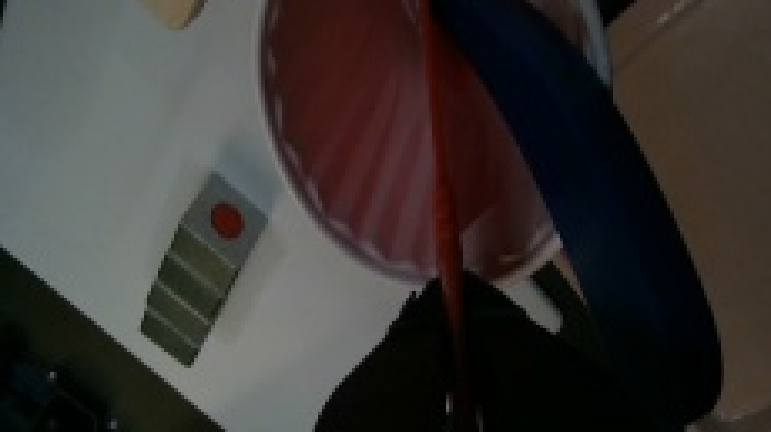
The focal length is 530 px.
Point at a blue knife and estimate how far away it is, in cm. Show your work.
Location: (584, 219)
Endpoints: (549, 208), (645, 160)
Span in pixels = √((645 - 549)² + (208 - 160)²) = 107 px
Real span ≈ 2.6 cm
Distance = focal length × real span / span in pixels = 530 × 2.6 / 107 = 12.9 cm
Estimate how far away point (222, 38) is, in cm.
27.7
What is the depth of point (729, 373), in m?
0.314
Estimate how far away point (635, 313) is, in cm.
11.3
